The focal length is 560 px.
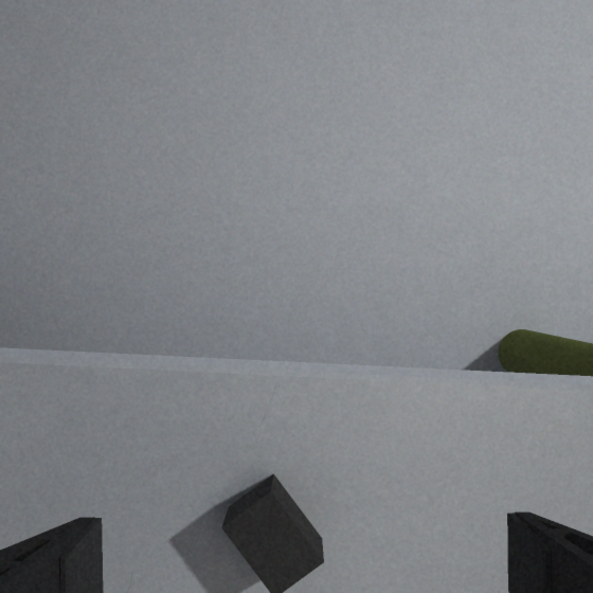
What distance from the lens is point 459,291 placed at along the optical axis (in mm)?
1073

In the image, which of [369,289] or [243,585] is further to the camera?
[369,289]

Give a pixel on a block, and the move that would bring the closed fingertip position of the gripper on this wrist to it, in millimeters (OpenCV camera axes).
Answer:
(273, 536), offset (-10, 34, 89)

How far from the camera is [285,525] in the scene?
0.209m

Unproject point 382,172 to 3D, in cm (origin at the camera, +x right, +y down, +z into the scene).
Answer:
(16.3, -23.6, 107.0)

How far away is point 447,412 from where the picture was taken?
22.7 centimetres

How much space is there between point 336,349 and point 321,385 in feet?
2.811

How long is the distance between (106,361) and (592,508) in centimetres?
20.5

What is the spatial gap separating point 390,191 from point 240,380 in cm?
89.7

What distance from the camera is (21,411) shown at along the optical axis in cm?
22.9

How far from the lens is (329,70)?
1.066 meters

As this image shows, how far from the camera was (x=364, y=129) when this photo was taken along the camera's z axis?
1068mm

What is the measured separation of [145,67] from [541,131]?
0.758 m

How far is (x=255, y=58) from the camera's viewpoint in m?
1.067

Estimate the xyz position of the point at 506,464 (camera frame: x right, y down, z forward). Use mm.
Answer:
(85, 67, 227)

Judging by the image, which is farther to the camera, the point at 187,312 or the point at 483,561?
the point at 187,312

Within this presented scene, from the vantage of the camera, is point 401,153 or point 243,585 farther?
point 401,153

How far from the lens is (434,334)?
3.530 feet
